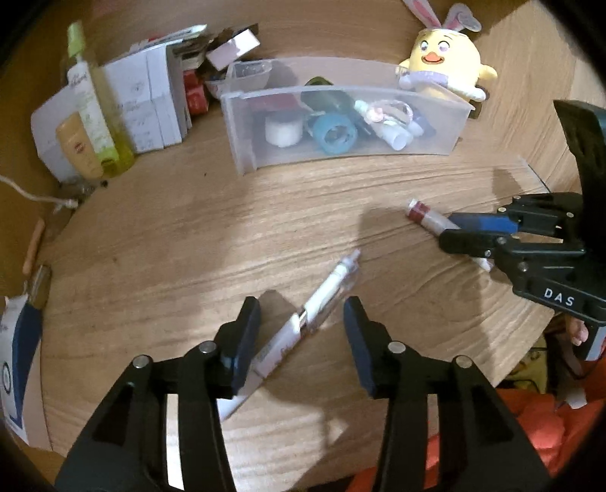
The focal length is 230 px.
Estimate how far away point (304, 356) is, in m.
0.114
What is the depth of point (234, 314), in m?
0.127
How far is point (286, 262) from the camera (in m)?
0.148
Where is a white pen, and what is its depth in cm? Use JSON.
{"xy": [329, 288], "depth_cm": 12.8}
